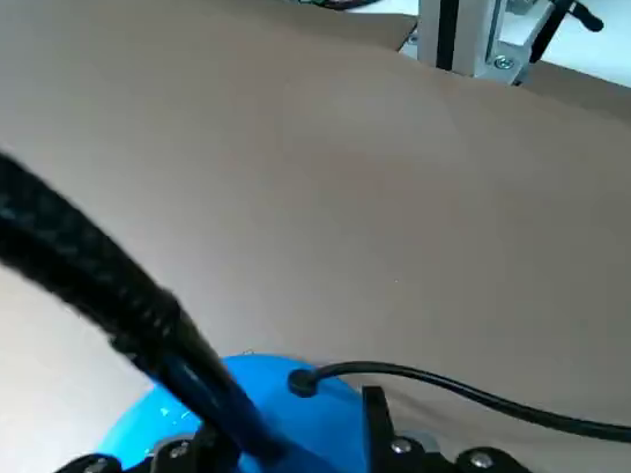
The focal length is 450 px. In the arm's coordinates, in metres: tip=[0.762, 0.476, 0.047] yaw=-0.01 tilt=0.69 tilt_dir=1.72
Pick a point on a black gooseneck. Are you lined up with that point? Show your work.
Black gooseneck: at (197, 362)
Where the gripper would land, going straight down: (315, 416)
Error right in the picture ~ -0.003 m
Error up in the picture ~ -0.013 m, ignoring height (the point only appears above the landing spot because of the viewpoint)
Picture right, in the arm's axes = (cos(yaw), sin(yaw)) = (cos(-0.01), sin(-0.01)) = (1.000, -0.010)
Picture up, in the arm's axes = (-sin(yaw), cos(yaw)) = (0.010, 1.000)
Move = error right * picture right + error up * picture up = -0.003 * (1.000, -0.010) + (-0.013) * (0.010, 1.000) = (-0.003, -0.013) m
Goal = tip + move = (0.762, 0.476) + (-0.003, -0.013) = (0.759, 0.463) m
Length of the move = sqrt((-0.003)**2 + (-0.013)**2) = 0.013 m
Lined up (within 0.02 m)? 0.013 < 0.02, so yes
